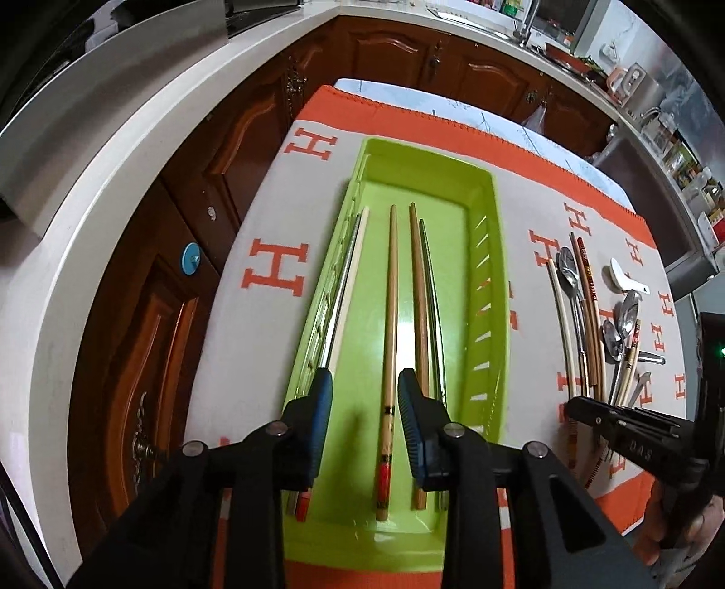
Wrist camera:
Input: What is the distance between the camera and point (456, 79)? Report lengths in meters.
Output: about 0.657 m
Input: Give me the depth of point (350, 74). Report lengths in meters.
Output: about 0.697 m
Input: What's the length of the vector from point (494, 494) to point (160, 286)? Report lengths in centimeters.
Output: about 30.3 cm
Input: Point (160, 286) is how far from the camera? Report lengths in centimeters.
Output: about 22.9 cm
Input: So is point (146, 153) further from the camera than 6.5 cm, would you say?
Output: yes
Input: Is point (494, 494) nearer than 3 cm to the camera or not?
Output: no
